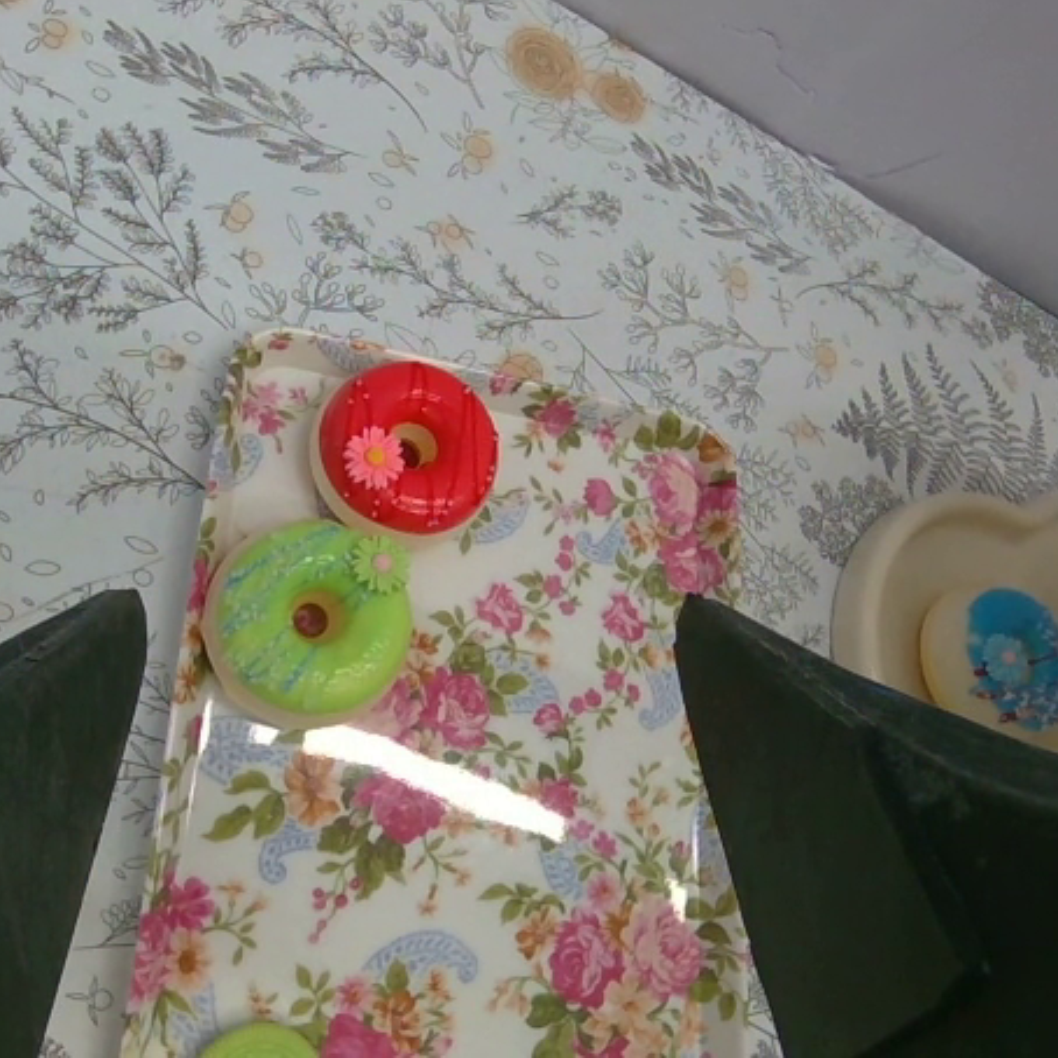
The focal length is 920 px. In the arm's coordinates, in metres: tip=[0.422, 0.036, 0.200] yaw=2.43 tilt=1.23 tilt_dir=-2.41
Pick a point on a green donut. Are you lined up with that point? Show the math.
Green donut: at (311, 614)
Going straight down, the gripper lands at: (234, 720)
Gap right in the picture ~ 0.018 m
Gap up in the picture ~ 0.031 m
Picture right, in the arm's axes = (cos(yaw), sin(yaw)) = (cos(2.43), sin(2.43)) = (-0.757, 0.653)
Picture up, in the arm's axes = (-sin(yaw), cos(yaw)) = (-0.653, -0.757)
Move = gap right * picture right + gap up * picture up = 0.018 * (-0.757, 0.653) + 0.031 * (-0.653, -0.757) = (-0.034, -0.012) m
New position = tip + move = (0.422, 0.036) + (-0.034, -0.012) = (0.388, 0.024) m
Distance to move = sqrt((-0.034)**2 + (-0.012)**2) = 0.036 m
Lined up (within 0.02 m)? 0.036 >= 0.02, so no
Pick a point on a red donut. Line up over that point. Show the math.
Red donut: at (404, 439)
Going straight down, the gripper lands at: (234, 720)
Gap right in the picture ~ 0.048 m
Gap up in the picture ~ 0.096 m
Picture right, in the arm's axes = (cos(yaw), sin(yaw)) = (cos(2.43), sin(2.43)) = (-0.757, 0.653)
Picture up, in the arm's axes = (-sin(yaw), cos(yaw)) = (-0.653, -0.757)
Move = gap right * picture right + gap up * picture up = 0.048 * (-0.757, 0.653) + 0.096 * (-0.653, -0.757) = (-0.099, -0.041) m
New position = tip + move = (0.422, 0.036) + (-0.099, -0.041) = (0.323, -0.005) m
Distance to move = sqrt((-0.099)**2 + (-0.041)**2) = 0.107 m
Lined up to begin with (within 0.02 m)? 0.107 >= 0.02, so no
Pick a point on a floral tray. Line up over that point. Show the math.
Floral tray: at (476, 870)
Going straight down, the gripper lands at: (234, 720)
Gap right in the picture ~ 0.087 m
Gap up in the picture ~ -0.048 m
Picture right, in the arm's axes = (cos(yaw), sin(yaw)) = (cos(2.43), sin(2.43)) = (-0.757, 0.653)
Picture up, in the arm's axes = (-sin(yaw), cos(yaw)) = (-0.653, -0.757)
Move = gap right * picture right + gap up * picture up = 0.087 * (-0.757, 0.653) + (-0.048) * (-0.653, -0.757) = (-0.035, 0.093) m
New position = tip + move = (0.422, 0.036) + (-0.035, 0.093) = (0.387, 0.129) m
Distance to move = sqrt((-0.035)**2 + 0.093**2) = 0.099 m
Lined up to begin with (within 0.02 m)? 0.099 >= 0.02, so no
